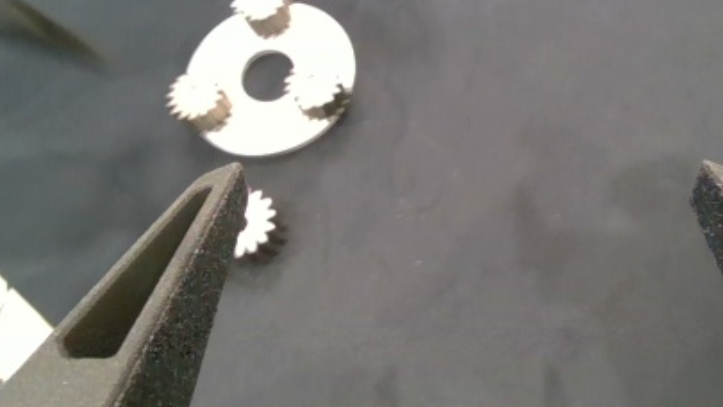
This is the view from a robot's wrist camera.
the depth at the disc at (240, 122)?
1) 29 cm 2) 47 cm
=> 2
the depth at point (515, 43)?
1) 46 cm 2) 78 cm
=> 1
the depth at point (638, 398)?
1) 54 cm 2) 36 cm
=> 2
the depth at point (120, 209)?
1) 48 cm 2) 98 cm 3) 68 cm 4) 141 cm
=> 1
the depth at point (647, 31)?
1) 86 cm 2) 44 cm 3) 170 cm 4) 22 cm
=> 2
